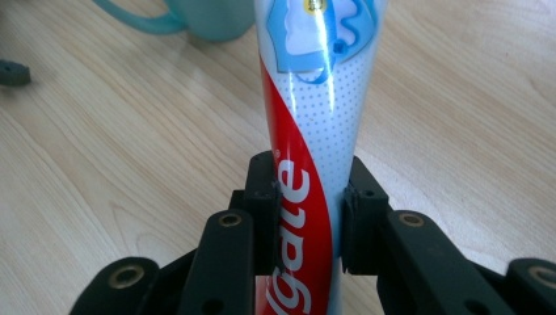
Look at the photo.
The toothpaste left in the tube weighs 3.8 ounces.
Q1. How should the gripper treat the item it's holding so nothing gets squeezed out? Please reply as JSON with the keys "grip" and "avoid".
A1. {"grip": "light and steady", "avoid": "squeezing hard or bending it"}

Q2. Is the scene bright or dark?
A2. Fairly bright

Q3. Find the distance between the tube near (315, 151) and pixel (493, 129). Reply in plain English.
A3. ~0.157m

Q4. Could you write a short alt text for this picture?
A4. A black gripper holds a red, white and blue Colgate tube above a light wood-grain surface, with a teal mug behind it.

Q5. Which object, pixel (445, 143) or the tube near (315, 151), has more distance to the camera? Reply in plain English.
A5. Pixel (445, 143).

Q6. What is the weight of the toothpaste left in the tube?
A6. 3.8 ounces

Q7. Distance of pixel (445, 143) relative to pixel (80, 272)? Reply in plain English.
A7. 0.244m

